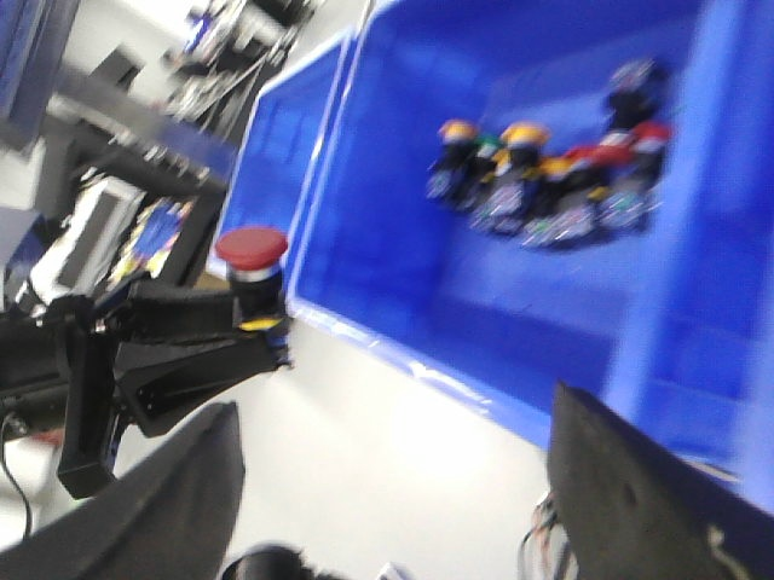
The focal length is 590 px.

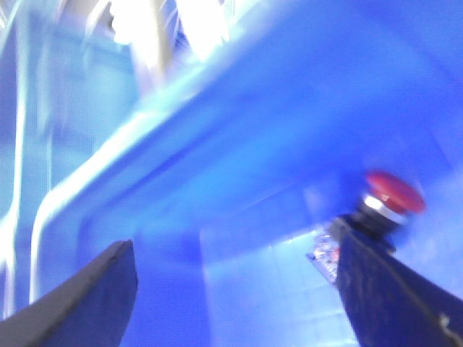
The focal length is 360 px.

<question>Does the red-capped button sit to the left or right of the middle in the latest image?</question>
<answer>right</answer>
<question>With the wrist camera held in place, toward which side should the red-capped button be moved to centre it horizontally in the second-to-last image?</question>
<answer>right</answer>
